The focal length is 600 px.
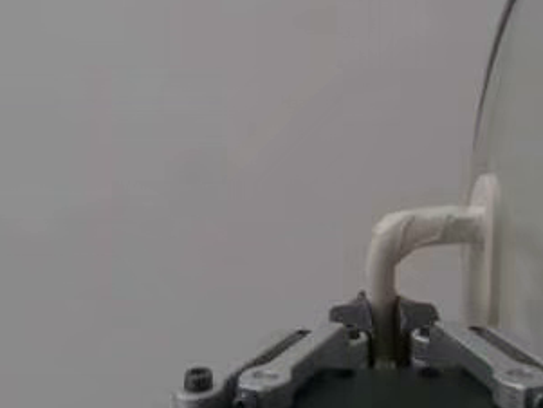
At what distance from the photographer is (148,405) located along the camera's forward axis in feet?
1.931

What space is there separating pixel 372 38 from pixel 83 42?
0.303 m

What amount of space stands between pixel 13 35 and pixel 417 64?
430 mm

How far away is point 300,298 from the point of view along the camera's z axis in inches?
22.28

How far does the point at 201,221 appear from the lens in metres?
0.594

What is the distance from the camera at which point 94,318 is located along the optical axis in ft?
1.995

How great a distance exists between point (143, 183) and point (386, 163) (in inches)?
9.56

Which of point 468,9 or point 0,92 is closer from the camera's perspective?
point 468,9

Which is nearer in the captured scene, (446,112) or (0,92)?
(446,112)

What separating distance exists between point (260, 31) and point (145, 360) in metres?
0.340

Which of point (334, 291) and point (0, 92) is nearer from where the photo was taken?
point (334, 291)

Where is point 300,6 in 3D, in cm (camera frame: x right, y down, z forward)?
(3.0, -20.0, 59.3)

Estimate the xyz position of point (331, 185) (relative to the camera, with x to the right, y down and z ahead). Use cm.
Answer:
(5.9, -1.9, 56.8)

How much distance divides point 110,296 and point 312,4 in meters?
0.351

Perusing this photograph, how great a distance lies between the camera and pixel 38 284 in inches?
24.56

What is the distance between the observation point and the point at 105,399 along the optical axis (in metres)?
0.598

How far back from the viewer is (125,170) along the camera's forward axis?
24.28 inches

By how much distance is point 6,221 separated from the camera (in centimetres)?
63.9

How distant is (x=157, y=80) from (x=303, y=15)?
0.535ft

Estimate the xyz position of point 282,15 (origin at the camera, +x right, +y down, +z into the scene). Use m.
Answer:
(0.012, -0.191, 0.596)

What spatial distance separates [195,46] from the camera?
2.012ft
